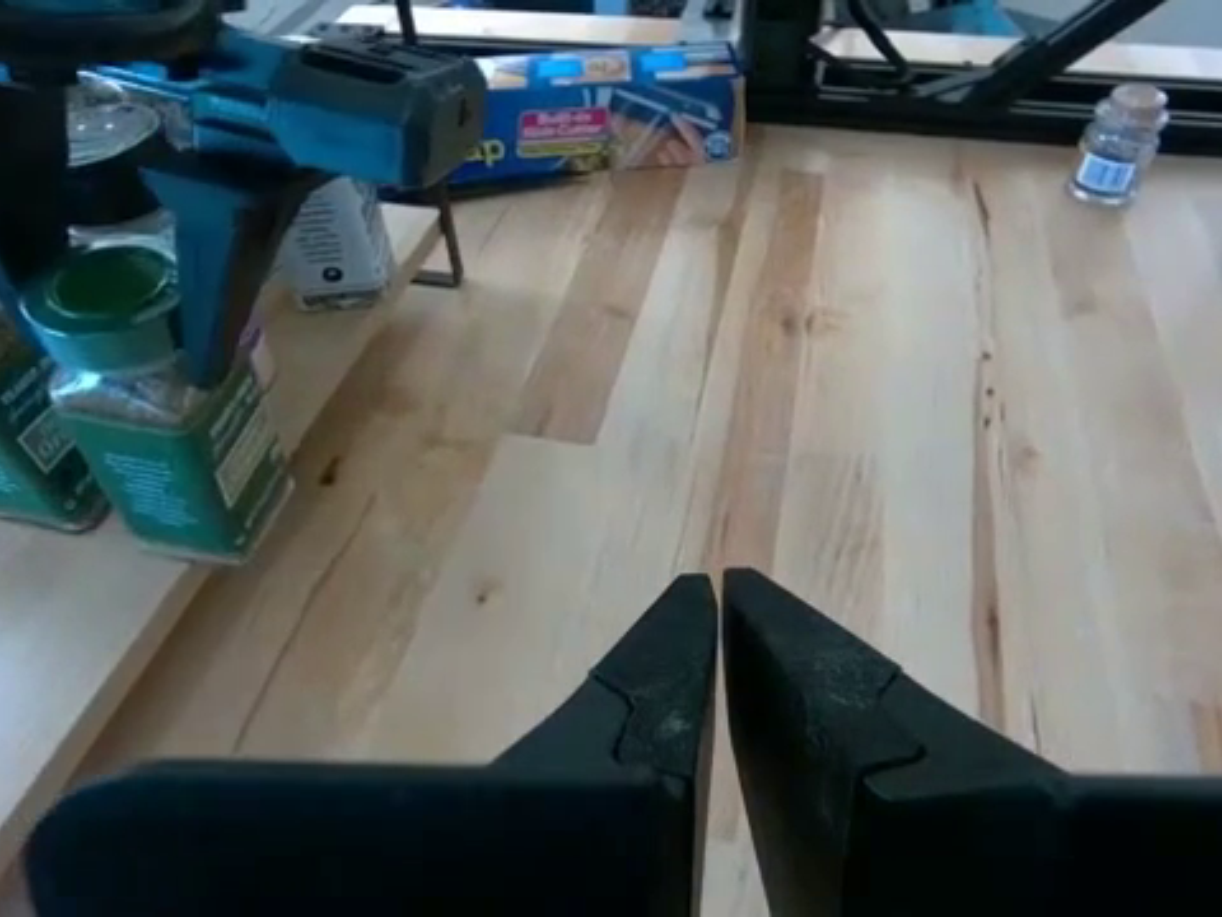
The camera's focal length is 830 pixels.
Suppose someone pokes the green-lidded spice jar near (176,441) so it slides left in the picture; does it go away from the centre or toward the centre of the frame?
away from the centre
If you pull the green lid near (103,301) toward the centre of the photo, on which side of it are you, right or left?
right
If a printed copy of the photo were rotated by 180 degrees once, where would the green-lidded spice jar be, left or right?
right
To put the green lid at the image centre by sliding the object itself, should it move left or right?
right
